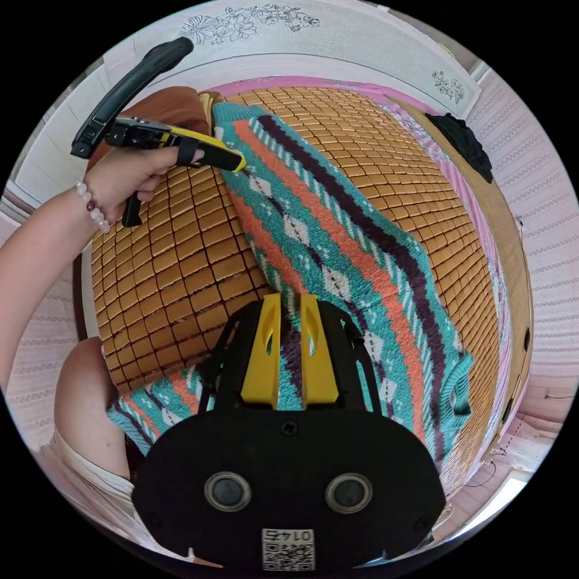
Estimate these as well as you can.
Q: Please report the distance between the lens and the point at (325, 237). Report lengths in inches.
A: Approx. 7 inches.
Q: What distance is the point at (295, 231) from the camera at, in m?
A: Approx. 0.18 meters.
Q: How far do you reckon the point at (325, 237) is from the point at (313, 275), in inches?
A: Approx. 2 inches.
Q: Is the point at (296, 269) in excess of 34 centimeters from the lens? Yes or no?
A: No.
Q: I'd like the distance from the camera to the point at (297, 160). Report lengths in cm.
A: Approx. 19 centimeters.
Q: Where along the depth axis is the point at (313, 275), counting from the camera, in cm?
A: Approx. 17 centimeters.
